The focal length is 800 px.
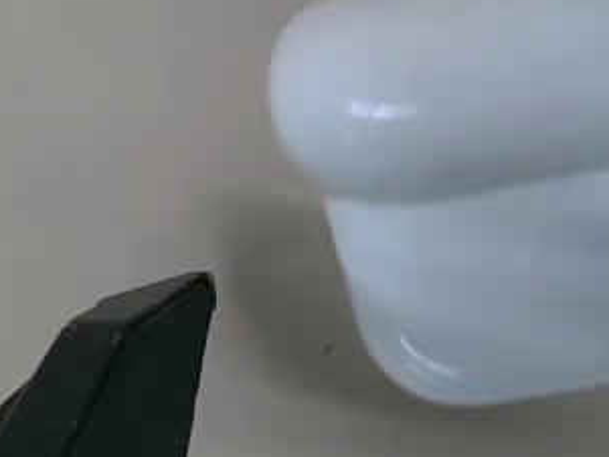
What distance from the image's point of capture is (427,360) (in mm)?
88

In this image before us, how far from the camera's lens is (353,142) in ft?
0.25

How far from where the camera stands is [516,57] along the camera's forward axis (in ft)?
0.23

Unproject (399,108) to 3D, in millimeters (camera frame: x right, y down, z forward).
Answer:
(9, -11, 75)

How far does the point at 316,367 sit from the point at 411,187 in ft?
0.12

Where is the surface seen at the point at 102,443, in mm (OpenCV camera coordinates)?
(-17, 18, 69)

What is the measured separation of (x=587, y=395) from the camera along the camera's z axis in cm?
9.8

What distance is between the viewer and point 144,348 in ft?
0.26

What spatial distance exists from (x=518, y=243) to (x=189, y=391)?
0.04 metres

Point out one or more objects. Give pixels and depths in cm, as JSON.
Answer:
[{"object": "open glossy white pebble case", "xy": [553, 158], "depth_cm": 7.5}]

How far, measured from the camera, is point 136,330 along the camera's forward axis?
0.08 m

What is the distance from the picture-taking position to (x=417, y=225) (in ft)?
0.27

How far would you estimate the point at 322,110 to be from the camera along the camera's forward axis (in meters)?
0.08
